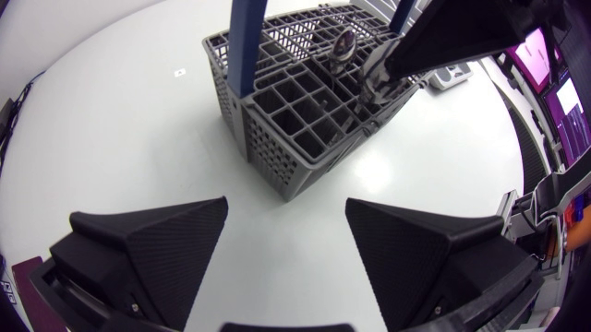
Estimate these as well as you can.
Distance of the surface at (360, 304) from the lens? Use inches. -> 7.1
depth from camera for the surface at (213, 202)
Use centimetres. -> 8.9
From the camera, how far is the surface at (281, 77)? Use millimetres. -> 149
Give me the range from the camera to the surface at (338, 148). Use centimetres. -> 13.3
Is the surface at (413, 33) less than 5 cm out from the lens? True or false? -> false
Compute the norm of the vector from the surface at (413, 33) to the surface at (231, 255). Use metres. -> 0.250
